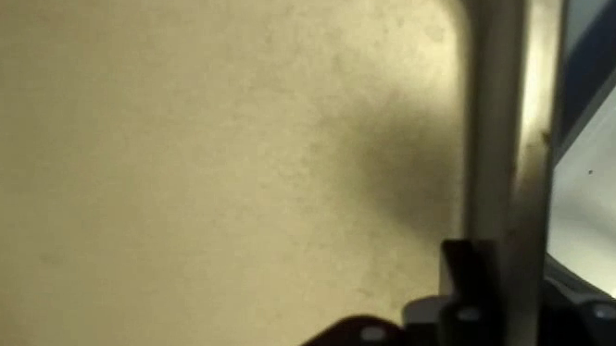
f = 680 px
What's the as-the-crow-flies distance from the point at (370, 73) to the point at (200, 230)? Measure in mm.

The point at (370, 73) and the point at (200, 230) are 75mm apart.

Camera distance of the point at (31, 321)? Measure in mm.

As far as I can tell, the point at (31, 321) is 250mm from the camera.

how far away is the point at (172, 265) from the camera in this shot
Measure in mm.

The point at (172, 265) has a depth from the camera of 224mm.

